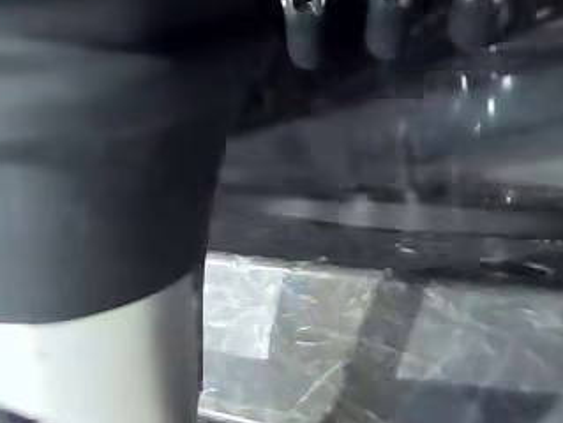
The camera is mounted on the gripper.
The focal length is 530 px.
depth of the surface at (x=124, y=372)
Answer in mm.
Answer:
Approximately 67 millimetres.
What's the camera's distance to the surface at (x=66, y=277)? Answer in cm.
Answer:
5.9 centimetres.
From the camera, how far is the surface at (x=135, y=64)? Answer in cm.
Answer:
Depth: 4.7 centimetres.
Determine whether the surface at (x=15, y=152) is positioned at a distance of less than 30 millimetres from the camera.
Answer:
No
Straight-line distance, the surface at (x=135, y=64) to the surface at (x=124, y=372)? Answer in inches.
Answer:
That's roughly 1.5 inches.
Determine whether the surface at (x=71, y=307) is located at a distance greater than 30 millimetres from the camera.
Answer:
Yes
